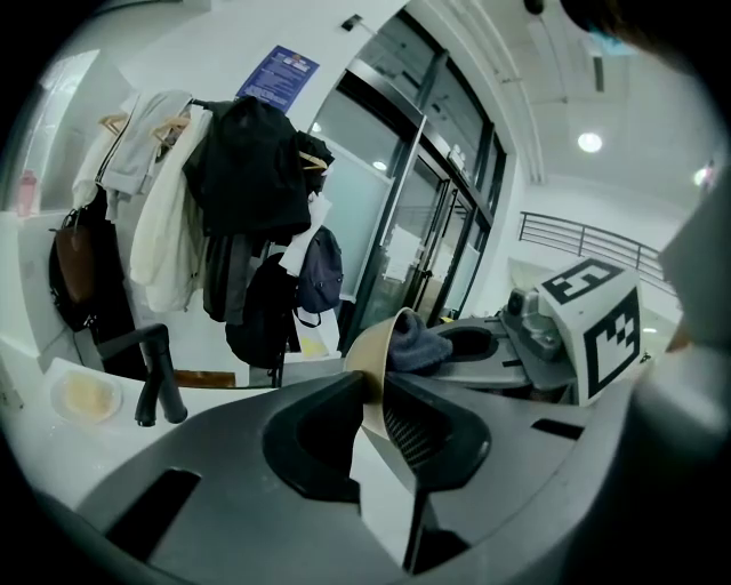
Camera-to-surface at (327, 224) range (m)? Reply in plain English.
Seen from the camera, the surface at (327, 224) lies at a depth of 1.33 m.
How far is the surface at (375, 245) from where the picture was taken (m)? Reply in plain English.
Looking through the camera, the surface at (375, 245) is about 1.59 m away.
From the camera's viewpoint, is the surface at (489, 299) closer in than the surface at (406, 259)? Reply YES or NO.
NO.
i need the depth for the surface at (470, 208)
In m, please. Reply in plain English.
From the lens, the surface at (470, 208) is about 2.38 m away.
what depth is the surface at (380, 298) at
In m, please. Reply in plain English.
As far as I can tell, the surface at (380, 298) is 1.90 m from the camera.
In this photo, does the surface at (336, 207) lie less than 0.58 m from the point the shot was taken from? Reply YES or NO.
NO.
